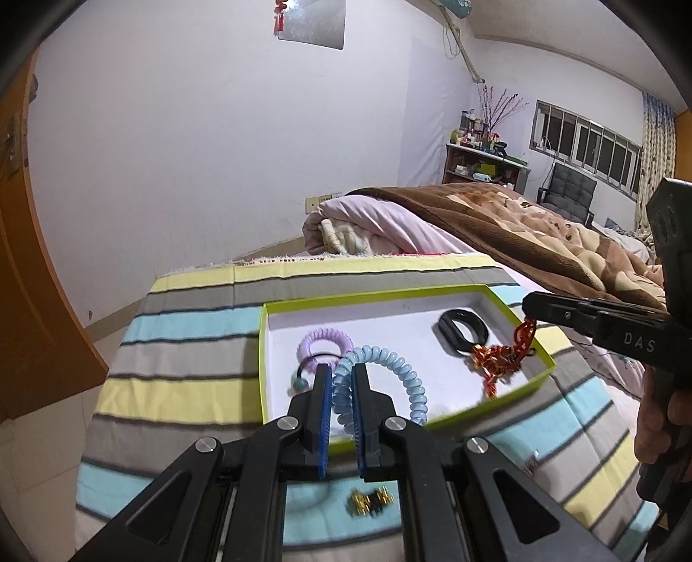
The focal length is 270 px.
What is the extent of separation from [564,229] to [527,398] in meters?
1.064

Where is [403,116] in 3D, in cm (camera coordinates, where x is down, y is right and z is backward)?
(-129.3, 41.7, -148.4)

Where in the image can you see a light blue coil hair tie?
(392,365)

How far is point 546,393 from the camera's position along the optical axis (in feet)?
0.710

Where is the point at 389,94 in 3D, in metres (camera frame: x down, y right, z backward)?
(-1.331, 0.297, -1.306)

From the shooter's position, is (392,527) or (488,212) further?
(488,212)

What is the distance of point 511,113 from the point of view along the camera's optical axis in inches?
65.25

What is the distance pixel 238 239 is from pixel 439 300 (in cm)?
114.3

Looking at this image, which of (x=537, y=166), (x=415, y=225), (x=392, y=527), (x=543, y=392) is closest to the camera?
(x=392, y=527)

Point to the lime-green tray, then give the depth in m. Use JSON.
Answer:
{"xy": [264, 346], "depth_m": 0.230}

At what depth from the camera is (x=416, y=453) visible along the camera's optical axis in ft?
0.210

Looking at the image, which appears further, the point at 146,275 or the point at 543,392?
the point at 146,275

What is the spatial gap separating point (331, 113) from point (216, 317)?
1347 millimetres

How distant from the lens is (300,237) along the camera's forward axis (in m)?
1.471

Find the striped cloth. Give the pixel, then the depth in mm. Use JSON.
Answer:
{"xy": [172, 389], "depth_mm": 203}

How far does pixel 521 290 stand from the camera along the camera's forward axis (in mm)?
372

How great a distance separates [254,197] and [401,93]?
123.8 cm

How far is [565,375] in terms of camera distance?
0.229 metres

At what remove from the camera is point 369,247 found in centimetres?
62.6

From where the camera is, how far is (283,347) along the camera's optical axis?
259 millimetres
